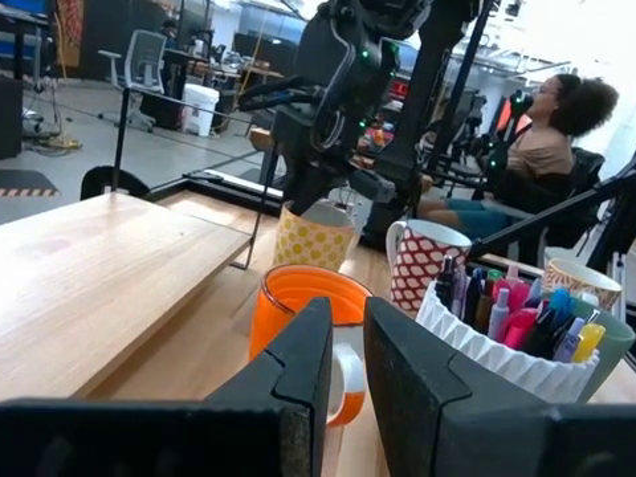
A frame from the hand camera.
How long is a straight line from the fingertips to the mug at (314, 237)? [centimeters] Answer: Approximately 38.2 cm
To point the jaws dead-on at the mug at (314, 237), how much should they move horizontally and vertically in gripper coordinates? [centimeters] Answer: 1.0 cm left, 10.7 cm down
